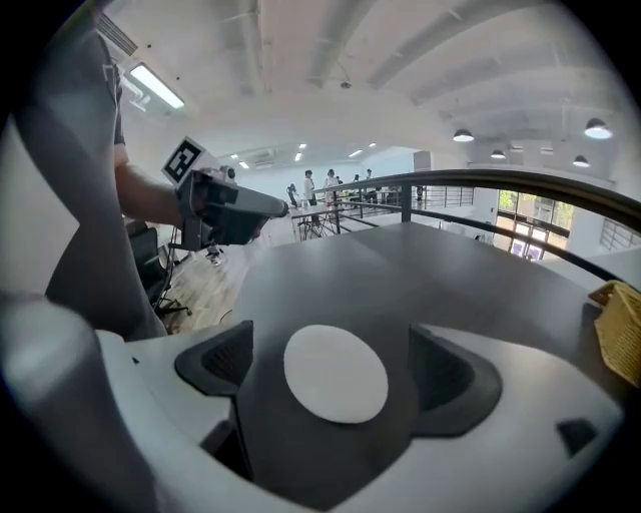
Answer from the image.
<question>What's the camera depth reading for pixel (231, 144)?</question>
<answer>253.7 centimeters.</answer>
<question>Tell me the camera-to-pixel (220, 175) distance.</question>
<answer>18.5 centimeters.</answer>
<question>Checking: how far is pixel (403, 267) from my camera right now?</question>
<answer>35.9 centimeters.</answer>
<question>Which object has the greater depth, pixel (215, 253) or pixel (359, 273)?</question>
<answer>Pixel (215, 253).</answer>
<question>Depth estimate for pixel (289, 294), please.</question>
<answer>31.0 centimeters.</answer>
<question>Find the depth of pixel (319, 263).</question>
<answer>43.8 centimeters.</answer>
